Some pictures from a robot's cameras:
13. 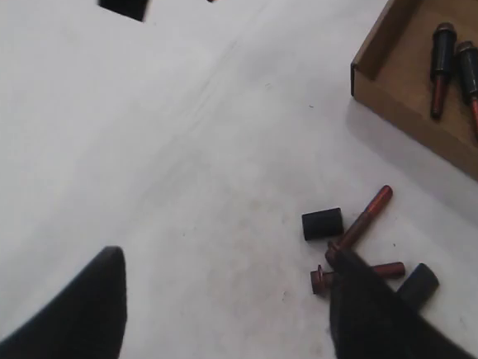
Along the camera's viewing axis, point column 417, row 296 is 0.28 meters out.
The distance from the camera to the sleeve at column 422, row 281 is 0.28 meters.
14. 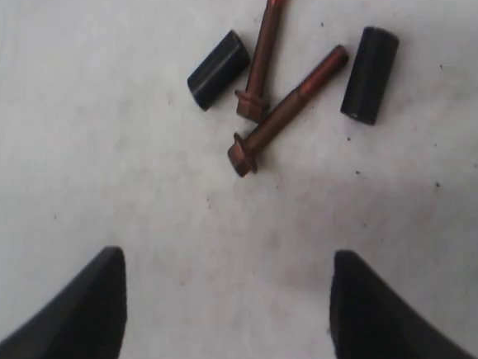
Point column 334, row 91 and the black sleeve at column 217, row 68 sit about 0.06 meters from each other.
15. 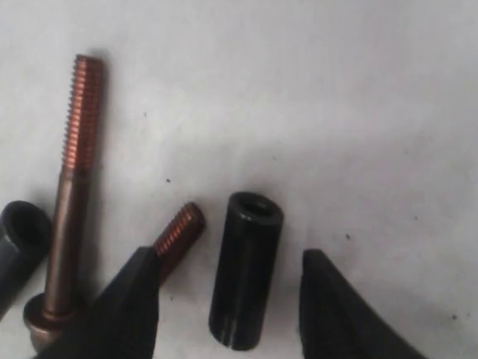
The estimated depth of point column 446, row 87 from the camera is 0.11 meters.
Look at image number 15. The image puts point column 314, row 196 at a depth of 0.12 meters.
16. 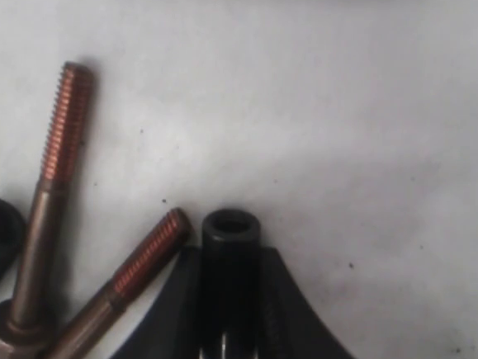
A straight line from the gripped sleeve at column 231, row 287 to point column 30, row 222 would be 0.06 meters long.
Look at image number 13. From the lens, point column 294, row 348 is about 0.29 meters away.
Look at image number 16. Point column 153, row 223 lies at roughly 0.12 meters from the camera.
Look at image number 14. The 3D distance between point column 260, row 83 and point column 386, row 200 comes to 0.08 meters.
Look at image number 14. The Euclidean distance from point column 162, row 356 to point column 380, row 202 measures 0.14 meters.
